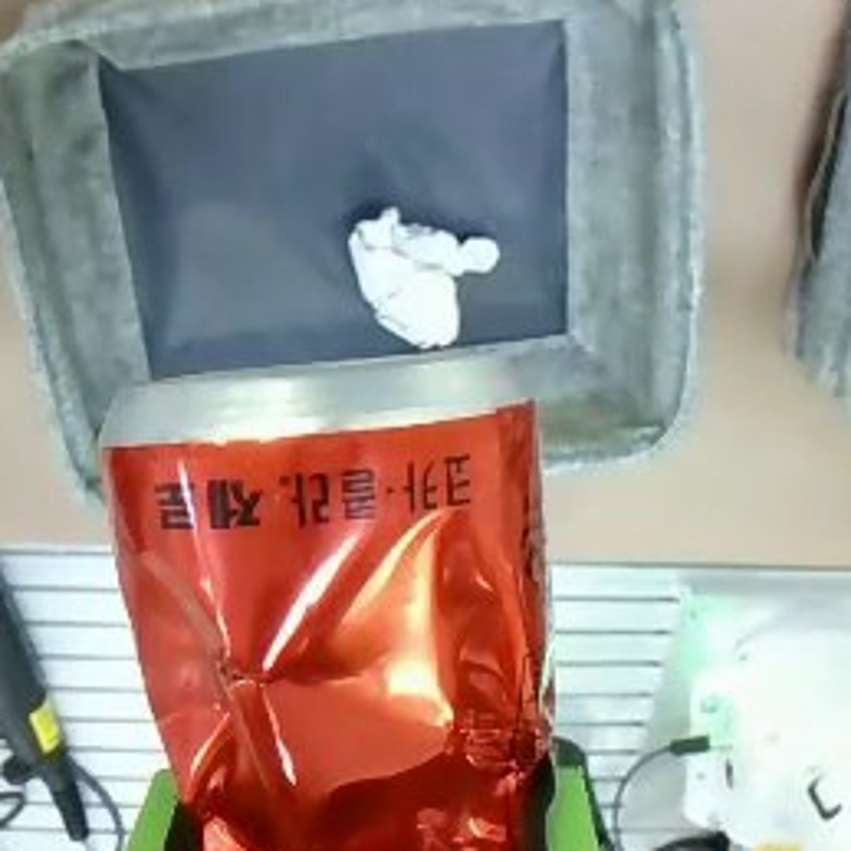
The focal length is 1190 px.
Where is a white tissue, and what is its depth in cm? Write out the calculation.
Location: (405, 264)
Opposite edges: (350, 236), (453, 293)
Apparent size = √((453 - 350)² + (293 - 236)²) = 118 px
Actual size ≈ 5.4 cm
Distance = focal length · actual size / apparent size = 1190 · 5.4 / 118 = 54.5 cm
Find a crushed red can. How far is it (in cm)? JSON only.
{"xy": [333, 579], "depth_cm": 12.9}
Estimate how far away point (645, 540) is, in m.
0.667
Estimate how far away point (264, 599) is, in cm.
13.0
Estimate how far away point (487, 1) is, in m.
0.478
